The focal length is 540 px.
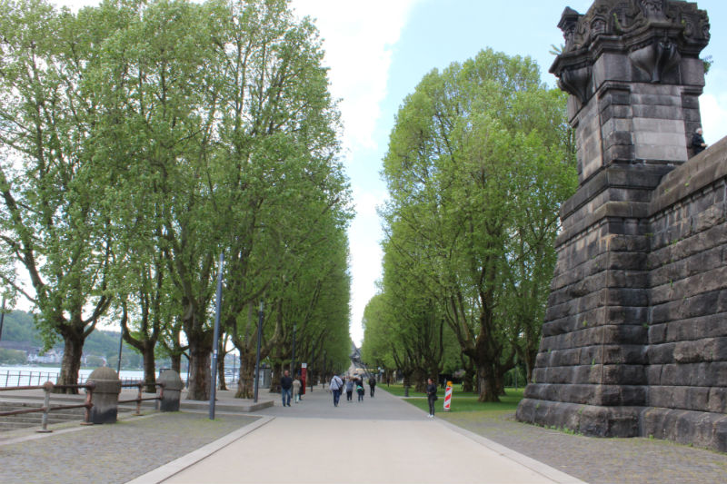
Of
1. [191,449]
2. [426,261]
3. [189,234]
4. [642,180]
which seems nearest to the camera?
[191,449]

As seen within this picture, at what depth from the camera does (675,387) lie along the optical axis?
1097 cm

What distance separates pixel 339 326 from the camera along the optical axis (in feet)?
203

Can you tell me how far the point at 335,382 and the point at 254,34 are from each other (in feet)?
58.4

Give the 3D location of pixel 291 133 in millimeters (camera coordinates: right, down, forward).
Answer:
(-3167, -4741, 23703)

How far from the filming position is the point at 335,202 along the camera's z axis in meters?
26.9

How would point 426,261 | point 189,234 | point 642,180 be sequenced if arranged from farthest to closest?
point 426,261 → point 189,234 → point 642,180

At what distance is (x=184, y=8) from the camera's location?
20859 millimetres

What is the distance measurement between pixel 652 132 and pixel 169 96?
16.9m

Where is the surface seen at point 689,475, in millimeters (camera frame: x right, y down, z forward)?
(4425, 3172, 7344)

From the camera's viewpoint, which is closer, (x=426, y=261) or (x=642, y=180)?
(x=642, y=180)

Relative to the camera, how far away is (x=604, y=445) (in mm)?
10477

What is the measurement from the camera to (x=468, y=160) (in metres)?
25.8

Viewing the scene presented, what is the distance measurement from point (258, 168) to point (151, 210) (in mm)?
4160

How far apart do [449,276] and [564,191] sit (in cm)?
657

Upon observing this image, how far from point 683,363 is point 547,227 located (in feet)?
51.7

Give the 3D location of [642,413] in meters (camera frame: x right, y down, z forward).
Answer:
(5.96, 3.67, 11.54)

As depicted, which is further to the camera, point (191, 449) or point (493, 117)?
point (493, 117)

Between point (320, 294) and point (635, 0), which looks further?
point (320, 294)

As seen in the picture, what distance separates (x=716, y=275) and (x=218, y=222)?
634 inches

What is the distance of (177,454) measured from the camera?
9117mm

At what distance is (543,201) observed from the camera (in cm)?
2505

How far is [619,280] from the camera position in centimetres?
1264
